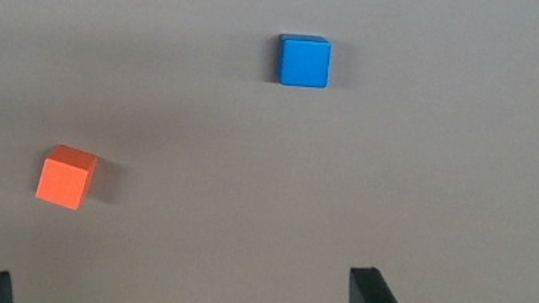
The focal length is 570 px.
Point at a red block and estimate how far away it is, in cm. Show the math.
Location: (62, 185)
Edges: (57, 202), (75, 149)
Size in the image = √((75 - 57)² + (202 - 149)²) = 56 px
Physical size ≈ 6.3 cm
Distance from the camera = focal length · physical size / size in the image = 570 · 6.3 / 56 = 64.1 cm
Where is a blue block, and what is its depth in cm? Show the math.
Location: (301, 53)
Edges: (302, 87), (306, 36)
Size in the image = √((306 - 302)² + (87 - 36)²) = 51 px
Physical size ≈ 5.3 cm
Distance from the camera = focal length · physical size / size in the image = 570 · 5.3 / 51 = 59.2 cm
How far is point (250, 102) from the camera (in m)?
0.662
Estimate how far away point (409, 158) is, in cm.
66.9
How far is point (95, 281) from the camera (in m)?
0.710
